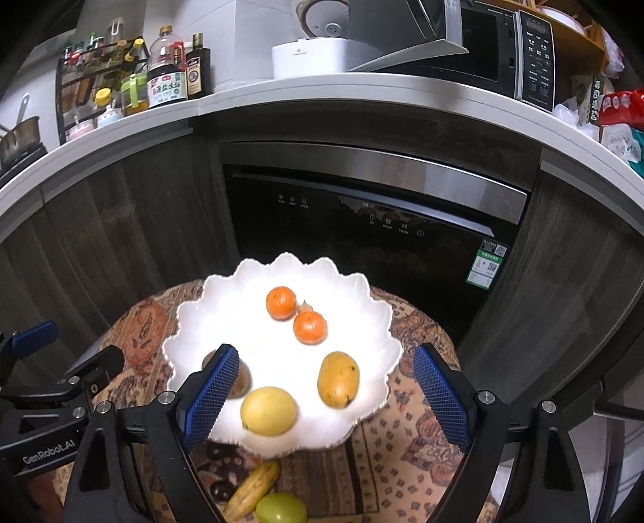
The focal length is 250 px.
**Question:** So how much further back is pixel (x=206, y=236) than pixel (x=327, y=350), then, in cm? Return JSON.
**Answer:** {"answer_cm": 26.8}

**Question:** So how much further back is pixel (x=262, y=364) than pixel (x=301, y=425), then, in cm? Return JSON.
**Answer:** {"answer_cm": 7.0}

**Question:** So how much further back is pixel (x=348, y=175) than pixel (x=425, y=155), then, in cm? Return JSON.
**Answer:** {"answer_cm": 7.8}

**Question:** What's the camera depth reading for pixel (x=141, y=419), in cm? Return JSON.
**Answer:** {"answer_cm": 5.6}

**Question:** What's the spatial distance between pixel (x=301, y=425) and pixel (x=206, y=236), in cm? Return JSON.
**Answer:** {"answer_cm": 52.9}

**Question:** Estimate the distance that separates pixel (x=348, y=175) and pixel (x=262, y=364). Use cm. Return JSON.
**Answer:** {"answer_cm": 31.2}

